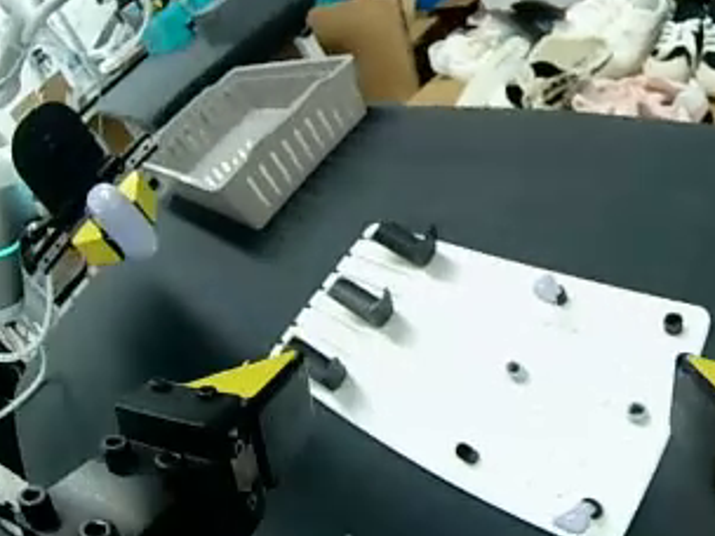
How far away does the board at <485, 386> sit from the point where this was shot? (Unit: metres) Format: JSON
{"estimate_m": 0.301}
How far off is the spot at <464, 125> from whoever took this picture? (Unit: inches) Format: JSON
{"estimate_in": 19.9}
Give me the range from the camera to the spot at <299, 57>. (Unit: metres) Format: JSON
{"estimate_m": 1.576}
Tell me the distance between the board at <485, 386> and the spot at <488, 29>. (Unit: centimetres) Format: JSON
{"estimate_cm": 96.4}
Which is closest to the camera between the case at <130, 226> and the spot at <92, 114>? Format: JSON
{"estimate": "case at <130, 226>"}
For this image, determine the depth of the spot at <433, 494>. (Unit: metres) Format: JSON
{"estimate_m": 0.282}
